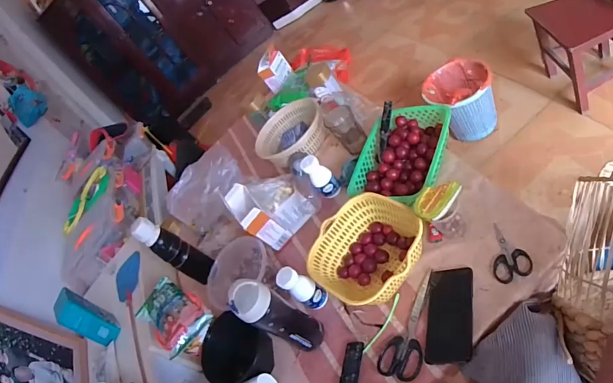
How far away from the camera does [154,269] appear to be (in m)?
1.11

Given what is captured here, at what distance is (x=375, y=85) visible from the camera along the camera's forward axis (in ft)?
6.14

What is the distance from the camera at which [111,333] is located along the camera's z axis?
37.42 inches

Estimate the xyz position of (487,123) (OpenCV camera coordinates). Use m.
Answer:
(0.608, -0.242, 1.274)

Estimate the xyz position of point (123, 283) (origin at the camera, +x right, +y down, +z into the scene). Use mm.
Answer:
(-544, 252, 1077)

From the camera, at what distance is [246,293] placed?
0.61 meters

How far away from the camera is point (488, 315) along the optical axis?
557mm

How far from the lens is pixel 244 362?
2.732 feet

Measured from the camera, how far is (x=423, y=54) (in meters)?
1.79

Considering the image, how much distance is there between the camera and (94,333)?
920 millimetres

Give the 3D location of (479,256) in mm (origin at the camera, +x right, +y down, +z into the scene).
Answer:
(283, 108, 623)

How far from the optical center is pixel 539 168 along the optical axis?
110.5 cm
